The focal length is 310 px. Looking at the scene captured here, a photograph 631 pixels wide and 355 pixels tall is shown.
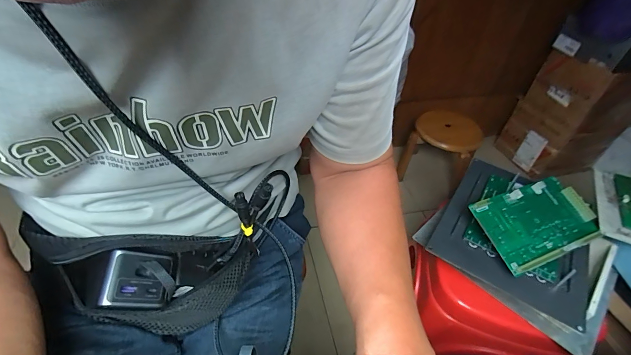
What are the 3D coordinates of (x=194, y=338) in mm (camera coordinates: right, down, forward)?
(-143, 191, 372)

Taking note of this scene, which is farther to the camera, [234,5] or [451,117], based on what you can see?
[451,117]

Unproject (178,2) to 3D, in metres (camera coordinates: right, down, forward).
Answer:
(-0.073, -0.093, 0.167)

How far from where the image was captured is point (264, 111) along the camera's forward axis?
237 millimetres

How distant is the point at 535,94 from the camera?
1308mm

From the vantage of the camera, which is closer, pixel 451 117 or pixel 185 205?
pixel 185 205

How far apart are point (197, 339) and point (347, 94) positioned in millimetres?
328

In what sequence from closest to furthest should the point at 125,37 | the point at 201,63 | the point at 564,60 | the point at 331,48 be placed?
the point at 125,37 → the point at 201,63 → the point at 331,48 → the point at 564,60

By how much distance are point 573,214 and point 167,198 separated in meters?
0.616

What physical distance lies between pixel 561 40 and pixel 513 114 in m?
0.338

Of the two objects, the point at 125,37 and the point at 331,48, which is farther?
the point at 331,48

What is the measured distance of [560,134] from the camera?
127.4 centimetres

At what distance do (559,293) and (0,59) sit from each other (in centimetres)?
65.6

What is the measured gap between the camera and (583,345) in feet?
1.567

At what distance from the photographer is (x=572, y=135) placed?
1255mm

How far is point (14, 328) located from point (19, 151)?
0.467ft

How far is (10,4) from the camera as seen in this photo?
0.493 ft

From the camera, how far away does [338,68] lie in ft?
0.751

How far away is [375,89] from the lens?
0.256 meters

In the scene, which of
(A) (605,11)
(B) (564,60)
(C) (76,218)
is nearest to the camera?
(C) (76,218)

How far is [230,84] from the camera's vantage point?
20.9 cm

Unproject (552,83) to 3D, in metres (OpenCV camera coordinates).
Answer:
(0.930, -0.370, 1.235)

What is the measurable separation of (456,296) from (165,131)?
523mm
